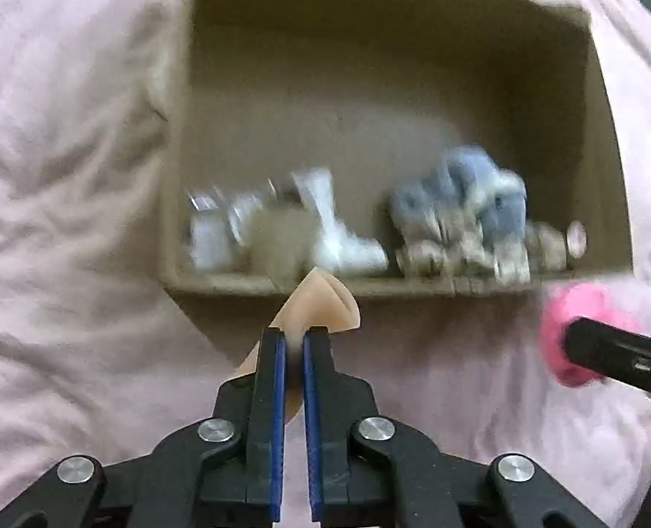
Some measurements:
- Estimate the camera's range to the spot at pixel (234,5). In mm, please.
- 250 mm
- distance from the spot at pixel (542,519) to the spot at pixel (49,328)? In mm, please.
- 227 mm
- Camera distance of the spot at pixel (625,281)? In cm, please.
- 36.4 cm
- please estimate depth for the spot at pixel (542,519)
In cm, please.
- 5.8 cm
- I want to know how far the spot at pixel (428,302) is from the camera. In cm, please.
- 29.3 cm
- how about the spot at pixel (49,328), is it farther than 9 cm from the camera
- yes
